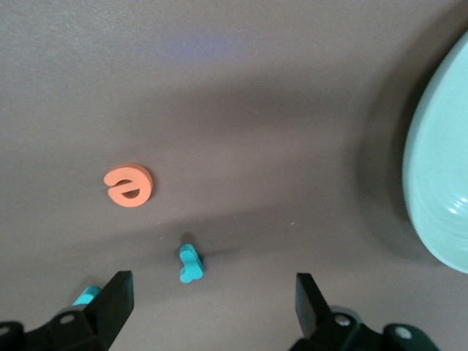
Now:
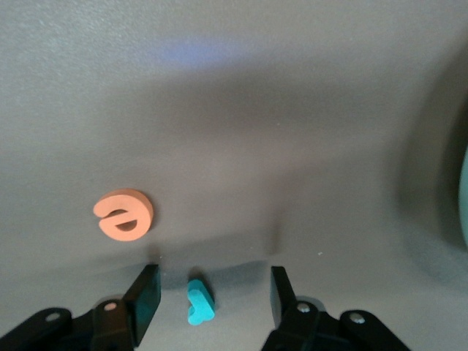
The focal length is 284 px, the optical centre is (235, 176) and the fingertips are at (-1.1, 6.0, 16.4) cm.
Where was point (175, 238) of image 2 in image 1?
[171, 206]
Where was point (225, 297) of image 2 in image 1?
[212, 260]
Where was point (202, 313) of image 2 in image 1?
[192, 273]
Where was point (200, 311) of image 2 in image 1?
[191, 271]
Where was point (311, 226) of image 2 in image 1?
[285, 200]
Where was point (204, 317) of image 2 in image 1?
[194, 276]
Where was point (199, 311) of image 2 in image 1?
[190, 271]
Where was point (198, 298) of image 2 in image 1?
[189, 260]
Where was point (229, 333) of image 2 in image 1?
[216, 292]
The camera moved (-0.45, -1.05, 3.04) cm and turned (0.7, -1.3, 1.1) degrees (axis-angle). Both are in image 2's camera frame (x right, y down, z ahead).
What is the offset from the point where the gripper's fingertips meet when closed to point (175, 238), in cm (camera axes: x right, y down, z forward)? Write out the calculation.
Match in image 1: (171, 206)
Lens distortion: small
With the camera's turn undone = (171, 206) rotated by (-0.7, 1.3, -1.1) degrees = (178, 211)
Disparity in y = 211 - 238 = -27 px
Pixels from centre = 211 - 176 = 35 px
Depth = (focal length · move down - pixels from centre · move ahead) / disparity = (284 · (-1.05) - 35 · 3.04) / (-27) = (-298.2 - 106.4) / (-27) = -404.6 / (-27) = 15.0 cm
Right of the camera = (x - centre x) · depth / focal length = (175 - 235) · 15.0 / 284 = -3.2 cm
Down from the camera = (y - centre y) · depth / focal length = (238 - 176) · 15.0 / 284 = 3.3 cm
Offset = (right, down, depth) - fingertips = (-3.2, 3.3, 15.0) - (-1.1, 6.0, 16.4) = (-2.1, -2.7, -1.4) cm
Is that point where the fingertips would close? no
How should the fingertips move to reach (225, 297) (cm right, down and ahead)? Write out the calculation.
Match in image 1: (212, 260)
Lens distortion: small
With the camera's turn undone = (212, 260) rotated by (-0.7, 1.3, -1.1) degrees = (220, 264)
Disparity in y = 264 - 297 = -33 px
Pixels from centre = 264 - 176 = 88 px
Depth = (focal length · move down - pixels from centre · move ahead) / disparity = (284 · (-1.05) - 88 · 3.04) / (-33) = (-298.2 - 267.52) / (-33) = -565.72 / (-33) = 17.1 cm
Right of the camera = (x - centre x) · depth / focal length = (225 - 235) · 17.1 / 284 = -0.6 cm
Down from the camera = (y - centre y) · depth / focal length = (297 - 176) · 17.1 / 284 = 7.3 cm
Offset = (right, down, depth) - fingertips = (-0.6, 7.3, 17.1) - (-1.1, 6.0, 16.4) = (0.5, 1.3, 0.7) cm
Is that point where the fingertips would close? maybe
